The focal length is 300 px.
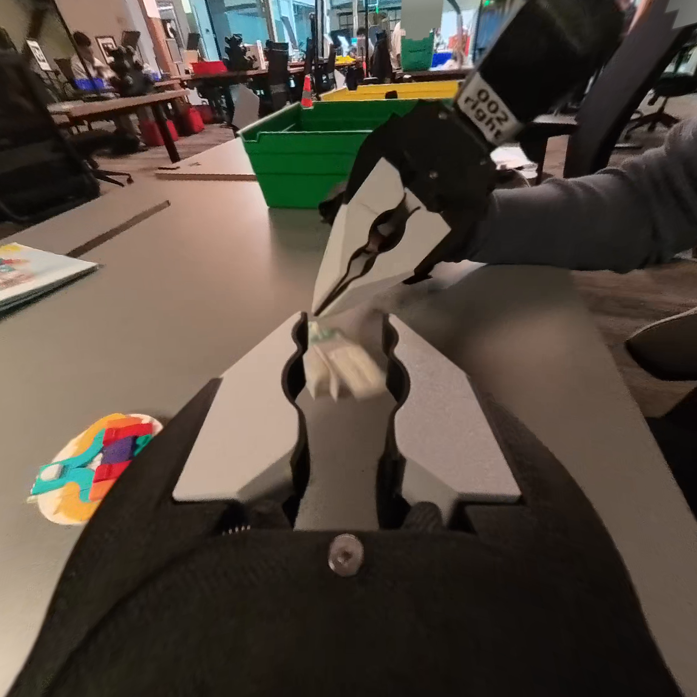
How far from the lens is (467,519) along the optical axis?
0.061m

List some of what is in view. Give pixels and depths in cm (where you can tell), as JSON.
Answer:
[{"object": "white round plate", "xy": [93, 469], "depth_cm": 17.1}, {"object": "picture booklet", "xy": [30, 273], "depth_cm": 34.8}, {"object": "grey bench", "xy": [164, 299], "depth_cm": 31.4}, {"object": "green bin", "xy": [301, 157], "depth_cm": 40.8}, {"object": "yellow bin", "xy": [401, 89]}]

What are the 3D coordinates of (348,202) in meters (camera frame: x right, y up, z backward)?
(0.000, 0.085, -0.177)

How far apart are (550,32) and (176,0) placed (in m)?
7.960

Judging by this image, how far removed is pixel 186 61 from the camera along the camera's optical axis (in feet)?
15.733

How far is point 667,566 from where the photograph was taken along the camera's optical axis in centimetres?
13.4

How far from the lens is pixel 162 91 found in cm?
274.6

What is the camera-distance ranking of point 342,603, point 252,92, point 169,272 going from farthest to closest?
point 252,92 → point 169,272 → point 342,603

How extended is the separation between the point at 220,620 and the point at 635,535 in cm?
19.0

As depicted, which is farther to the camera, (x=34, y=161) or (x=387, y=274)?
(x=34, y=161)

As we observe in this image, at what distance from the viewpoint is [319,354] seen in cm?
24.2

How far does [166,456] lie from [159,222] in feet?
1.693

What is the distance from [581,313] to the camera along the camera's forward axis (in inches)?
10.20

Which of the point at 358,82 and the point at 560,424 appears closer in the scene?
the point at 560,424

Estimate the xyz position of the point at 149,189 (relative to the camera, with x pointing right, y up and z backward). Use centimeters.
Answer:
(-39.0, 31.4, -59.9)

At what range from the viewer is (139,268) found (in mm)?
363

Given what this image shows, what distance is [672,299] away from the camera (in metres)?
1.319

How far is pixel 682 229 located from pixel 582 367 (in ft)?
0.657
